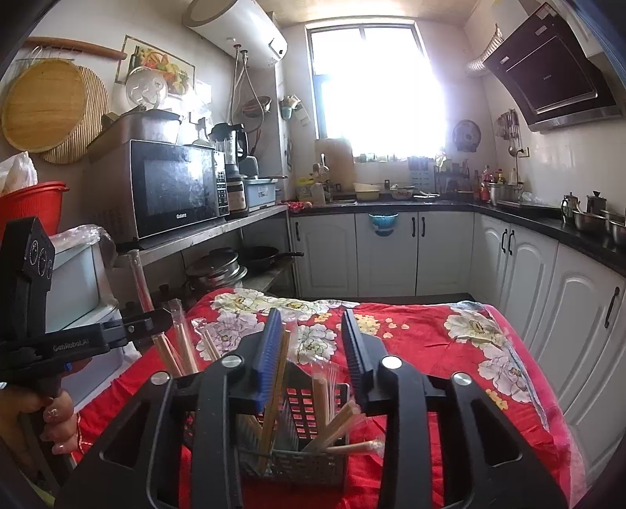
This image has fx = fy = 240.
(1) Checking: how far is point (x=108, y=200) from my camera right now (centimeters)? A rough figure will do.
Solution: approximately 47 centimeters
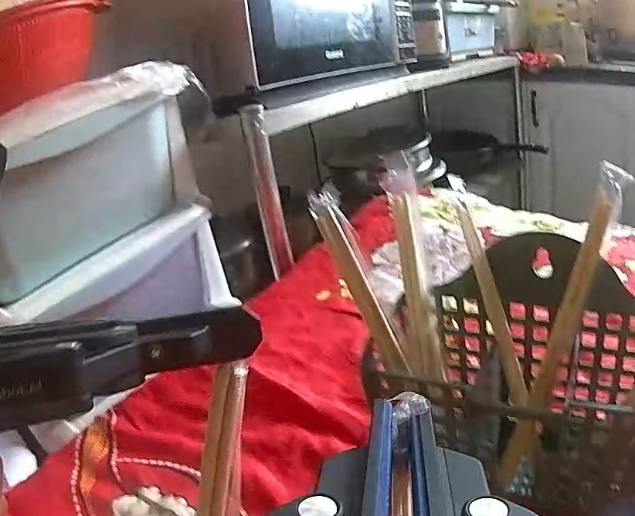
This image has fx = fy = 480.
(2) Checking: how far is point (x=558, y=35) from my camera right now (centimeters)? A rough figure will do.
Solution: approximately 161 centimeters
